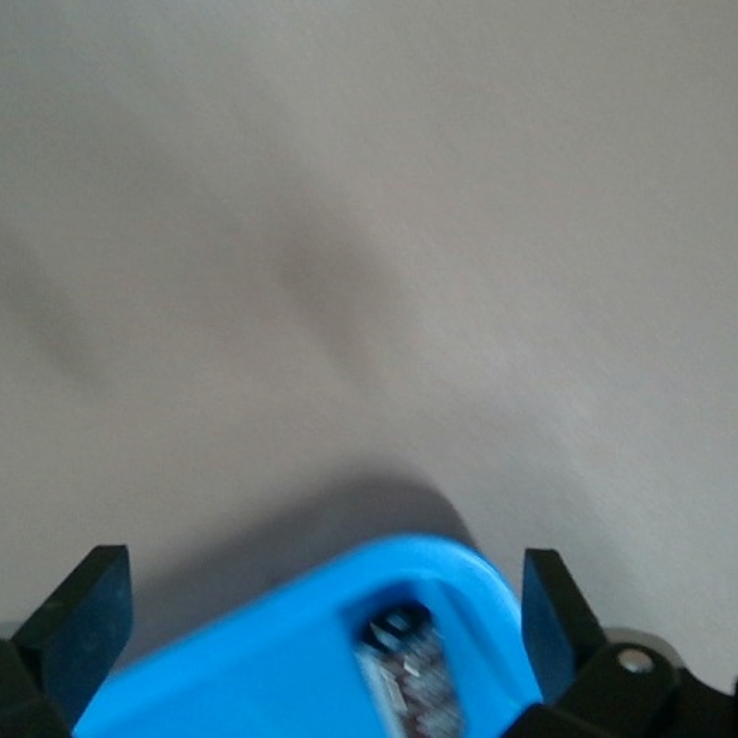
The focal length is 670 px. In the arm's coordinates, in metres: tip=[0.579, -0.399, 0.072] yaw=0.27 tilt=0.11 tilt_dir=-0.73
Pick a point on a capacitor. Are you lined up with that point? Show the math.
Capacitor: pixel (406, 670)
Where the gripper would land: (326, 468)
Gap right in the picture ≈ 0.025 m
Gap up in the picture ≈ -0.062 m
Picture right, in the arm's axes = (cos(yaw), sin(yaw)) = (cos(0.27), sin(0.27)) = (0.964, 0.267)
Picture up, in the arm's axes = (-sin(yaw), cos(yaw)) = (-0.267, 0.964)
Move = gap right · picture right + gap up · picture up = 0.025 · (0.964, 0.267) + (-0.062) · (-0.267, 0.964) = (0.041, -0.053) m
Goal = tip + move = (0.579, -0.399) + (0.041, -0.053) = (0.620, -0.452) m
Length of the move = √(0.041² + (-0.053)²) = 0.067 m
Lined up (within 0.02 m)? 0.067 ≥ 0.02, so no
